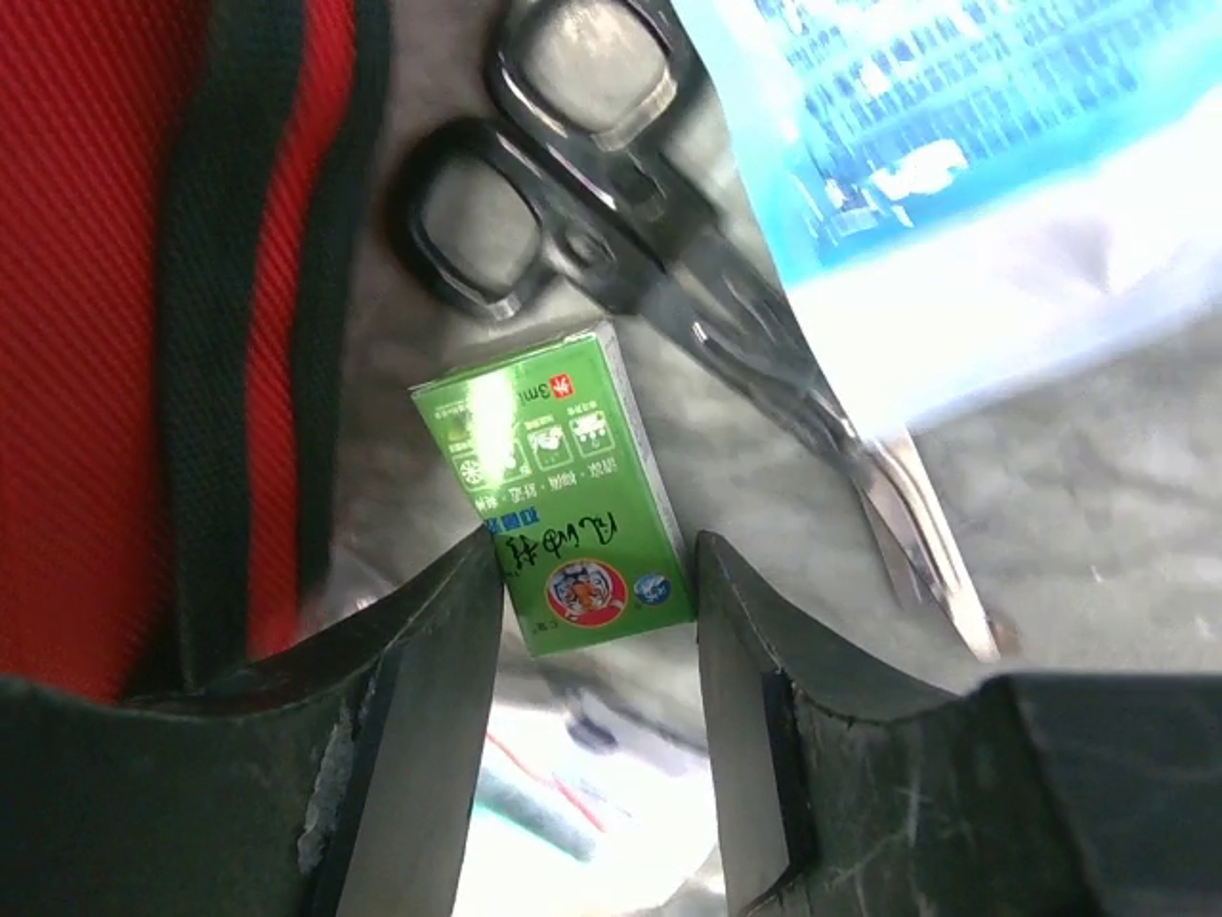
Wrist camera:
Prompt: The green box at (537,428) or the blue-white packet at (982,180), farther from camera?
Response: the green box

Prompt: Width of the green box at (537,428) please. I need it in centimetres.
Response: 3.2 centimetres

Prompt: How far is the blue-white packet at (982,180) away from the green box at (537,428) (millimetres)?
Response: 78 millimetres

